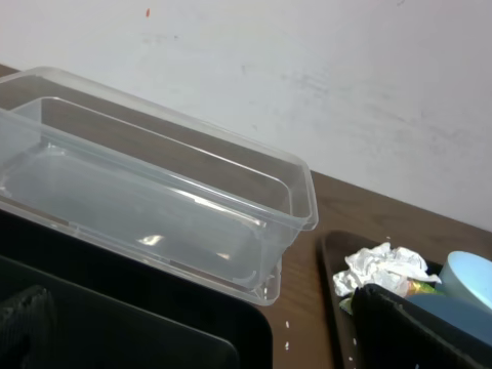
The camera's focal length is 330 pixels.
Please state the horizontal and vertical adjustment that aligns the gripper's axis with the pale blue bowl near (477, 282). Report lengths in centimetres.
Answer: Right 32.2 cm and down 19.9 cm
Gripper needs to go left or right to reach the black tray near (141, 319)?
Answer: Left
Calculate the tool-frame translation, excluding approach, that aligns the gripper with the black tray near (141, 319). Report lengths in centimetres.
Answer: Left 4.8 cm and down 14.4 cm
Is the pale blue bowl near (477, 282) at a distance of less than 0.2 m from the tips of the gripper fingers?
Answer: No
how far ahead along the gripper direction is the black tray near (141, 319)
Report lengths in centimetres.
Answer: About 12.3 cm
